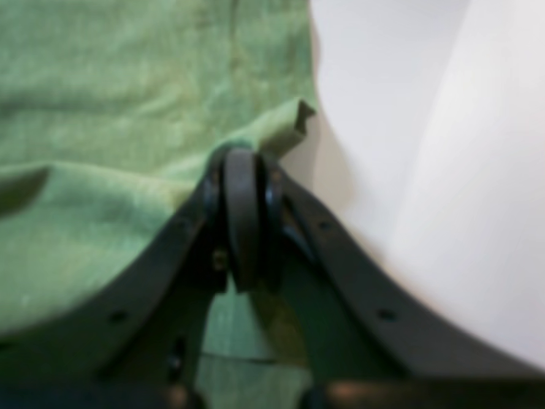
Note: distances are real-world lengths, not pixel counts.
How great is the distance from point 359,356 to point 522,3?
24.5cm

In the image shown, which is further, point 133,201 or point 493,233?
point 493,233

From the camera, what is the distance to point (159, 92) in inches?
5.91

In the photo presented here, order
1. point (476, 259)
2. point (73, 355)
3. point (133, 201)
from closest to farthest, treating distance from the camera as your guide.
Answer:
1. point (73, 355)
2. point (133, 201)
3. point (476, 259)

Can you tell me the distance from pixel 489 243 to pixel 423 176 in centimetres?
4.8

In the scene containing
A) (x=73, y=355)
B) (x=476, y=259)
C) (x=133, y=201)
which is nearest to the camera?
(x=73, y=355)

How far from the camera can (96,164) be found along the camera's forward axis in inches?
5.50

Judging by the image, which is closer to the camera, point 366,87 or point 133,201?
point 133,201

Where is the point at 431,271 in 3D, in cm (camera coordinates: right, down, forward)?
(7.7, 3.3, 16.8)

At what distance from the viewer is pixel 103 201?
0.134m

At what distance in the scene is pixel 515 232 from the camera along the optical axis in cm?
17.9

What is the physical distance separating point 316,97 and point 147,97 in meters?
0.081

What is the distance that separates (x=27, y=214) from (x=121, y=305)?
10.6cm

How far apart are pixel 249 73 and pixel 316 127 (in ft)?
0.136

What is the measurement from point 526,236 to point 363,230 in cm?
8.9

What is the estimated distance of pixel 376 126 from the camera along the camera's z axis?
0.174 m

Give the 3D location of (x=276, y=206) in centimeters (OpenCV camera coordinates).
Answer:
(0.1, 0.0, 9.4)

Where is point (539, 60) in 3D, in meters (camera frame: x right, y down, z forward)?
(0.155, -0.084, 0.200)

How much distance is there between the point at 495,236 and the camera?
0.177 meters

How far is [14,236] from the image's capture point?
0.131 meters

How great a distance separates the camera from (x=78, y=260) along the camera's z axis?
12.9cm

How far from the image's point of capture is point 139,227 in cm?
13.4

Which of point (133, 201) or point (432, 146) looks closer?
point (133, 201)
